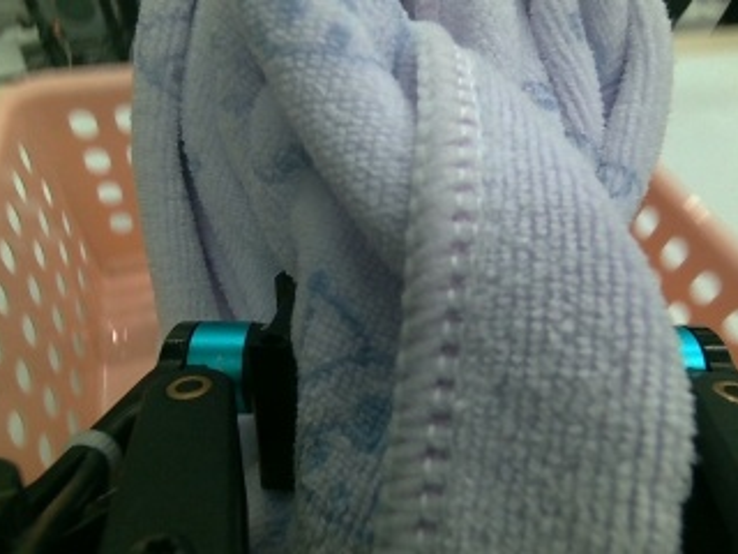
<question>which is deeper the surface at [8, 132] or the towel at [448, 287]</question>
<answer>the surface at [8, 132]</answer>
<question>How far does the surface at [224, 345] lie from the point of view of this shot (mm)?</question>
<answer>82 millimetres</answer>
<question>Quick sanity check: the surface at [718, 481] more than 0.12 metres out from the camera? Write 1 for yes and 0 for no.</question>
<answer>0</answer>
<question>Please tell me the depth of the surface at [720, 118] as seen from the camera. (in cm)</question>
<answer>35.2 centimetres</answer>
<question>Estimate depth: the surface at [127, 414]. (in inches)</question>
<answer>2.9 inches</answer>
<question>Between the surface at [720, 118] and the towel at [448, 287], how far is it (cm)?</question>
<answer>40.2 centimetres</answer>
